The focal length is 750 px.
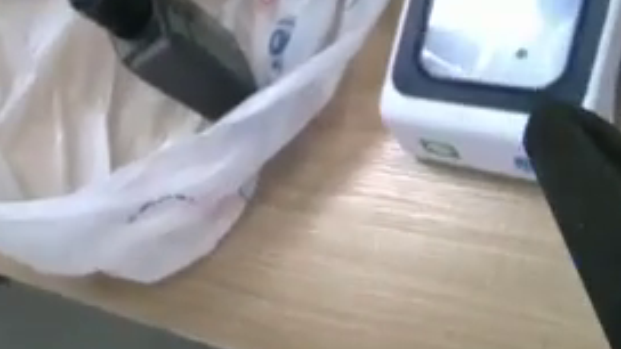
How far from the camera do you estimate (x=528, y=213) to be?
1.197ft

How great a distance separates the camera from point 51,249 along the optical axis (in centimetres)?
37.8

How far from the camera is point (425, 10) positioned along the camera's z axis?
1.159ft

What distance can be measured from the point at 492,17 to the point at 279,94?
0.334 feet

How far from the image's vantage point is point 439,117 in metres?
0.338

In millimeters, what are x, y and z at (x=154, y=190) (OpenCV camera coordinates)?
(-81, 8, 373)

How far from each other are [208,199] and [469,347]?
0.141 meters

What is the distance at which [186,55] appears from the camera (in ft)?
1.287

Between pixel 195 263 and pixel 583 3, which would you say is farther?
pixel 195 263

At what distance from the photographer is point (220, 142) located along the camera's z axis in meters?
0.370

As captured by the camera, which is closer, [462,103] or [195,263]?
[462,103]

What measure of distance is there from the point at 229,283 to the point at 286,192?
6.1 centimetres

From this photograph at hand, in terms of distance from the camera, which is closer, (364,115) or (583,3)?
(583,3)

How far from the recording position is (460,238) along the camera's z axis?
0.375 meters

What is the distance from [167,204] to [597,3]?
0.210m

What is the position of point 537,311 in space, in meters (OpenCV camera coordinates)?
(0.096, 0.059, 0.349)

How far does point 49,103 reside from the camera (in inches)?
18.53
